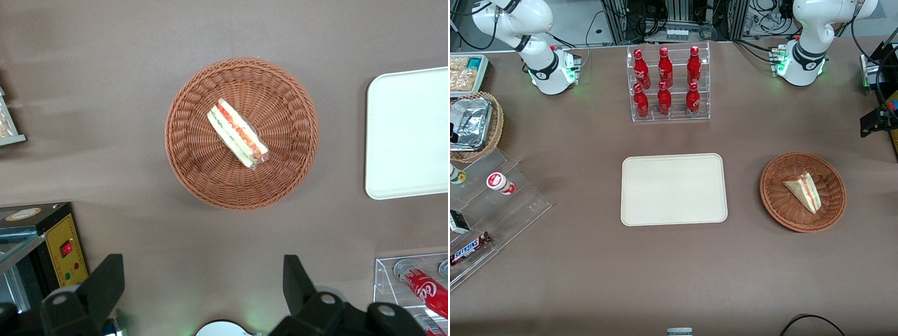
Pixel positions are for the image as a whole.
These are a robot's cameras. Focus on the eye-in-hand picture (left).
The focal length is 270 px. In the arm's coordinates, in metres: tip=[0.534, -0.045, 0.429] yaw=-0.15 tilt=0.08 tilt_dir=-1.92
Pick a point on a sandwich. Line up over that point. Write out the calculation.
Sandwich: at (238, 133)
Going straight down, the gripper lands at: (221, 148)
Gap right in the picture ~ 0.031 m
Gap up in the picture ~ 0.041 m
Picture right, in the arm's axes = (cos(yaw), sin(yaw)) = (cos(-0.15), sin(-0.15)) = (0.989, -0.149)
Picture up, in the arm's axes = (-sin(yaw), cos(yaw)) = (0.149, 0.989)
Move = gap right * picture right + gap up * picture up = 0.031 * (0.989, -0.149) + 0.041 * (0.149, 0.989) = (0.037, 0.036) m
Target = tip + move = (0.534, -0.045) + (0.037, 0.036) = (0.571, -0.009) m
Length of the move = sqrt(0.037**2 + 0.036**2) = 0.052 m
Already lined up (within 0.02 m)? 0.052 >= 0.02, so no
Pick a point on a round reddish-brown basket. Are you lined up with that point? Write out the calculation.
Round reddish-brown basket: at (189, 168)
Going straight down, the gripper lands at: (221, 148)
Gap right in the picture ~ -0.067 m
Gap up in the picture ~ -0.035 m
Picture right, in the arm's axes = (cos(yaw), sin(yaw)) = (cos(-0.15), sin(-0.15)) = (0.989, -0.149)
Picture up, in the arm's axes = (-sin(yaw), cos(yaw)) = (0.149, 0.989)
Move = gap right * picture right + gap up * picture up = -0.067 * (0.989, -0.149) + (-0.035) * (0.149, 0.989) = (-0.071, -0.025) m
Target = tip + move = (0.534, -0.045) + (-0.071, -0.025) = (0.463, -0.070) m
Length of the move = sqrt((-0.071)**2 + (-0.025)**2) = 0.075 m
Lined up (within 0.02 m)? 0.075 >= 0.02, so no
